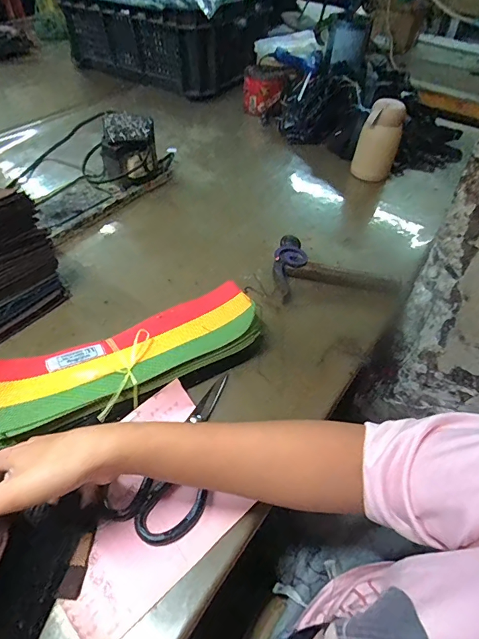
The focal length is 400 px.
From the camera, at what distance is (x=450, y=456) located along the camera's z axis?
0.264 meters

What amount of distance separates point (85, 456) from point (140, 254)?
1.296ft

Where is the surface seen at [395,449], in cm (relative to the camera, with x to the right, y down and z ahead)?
(11.3, 9.4, 29.0)

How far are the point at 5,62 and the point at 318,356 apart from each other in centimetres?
140.2

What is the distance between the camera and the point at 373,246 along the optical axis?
794 mm

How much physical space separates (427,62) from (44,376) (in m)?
1.497

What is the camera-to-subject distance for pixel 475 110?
1.010 metres

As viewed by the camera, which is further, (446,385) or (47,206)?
(47,206)

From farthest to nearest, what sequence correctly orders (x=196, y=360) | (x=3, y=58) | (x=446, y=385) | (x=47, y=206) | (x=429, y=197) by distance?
1. (x=3, y=58)
2. (x=429, y=197)
3. (x=47, y=206)
4. (x=446, y=385)
5. (x=196, y=360)

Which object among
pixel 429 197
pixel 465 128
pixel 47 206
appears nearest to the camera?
pixel 47 206

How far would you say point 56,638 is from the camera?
314 mm

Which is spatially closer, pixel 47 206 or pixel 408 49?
pixel 47 206

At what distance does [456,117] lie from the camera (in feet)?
3.437

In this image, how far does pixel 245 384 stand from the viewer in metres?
0.486

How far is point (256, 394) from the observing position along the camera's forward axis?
477 mm

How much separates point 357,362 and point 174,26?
93.9cm

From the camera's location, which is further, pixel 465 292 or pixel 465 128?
pixel 465 128

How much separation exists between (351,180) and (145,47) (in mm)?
665

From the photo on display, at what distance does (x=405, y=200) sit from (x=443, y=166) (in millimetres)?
157

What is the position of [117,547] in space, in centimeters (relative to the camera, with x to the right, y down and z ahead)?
(-11.1, 20.7, 36.2)

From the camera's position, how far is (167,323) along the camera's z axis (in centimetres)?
48.3

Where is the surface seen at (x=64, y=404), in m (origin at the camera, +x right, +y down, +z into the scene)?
(-0.178, 0.086, 0.406)

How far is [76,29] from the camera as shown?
1.114 metres
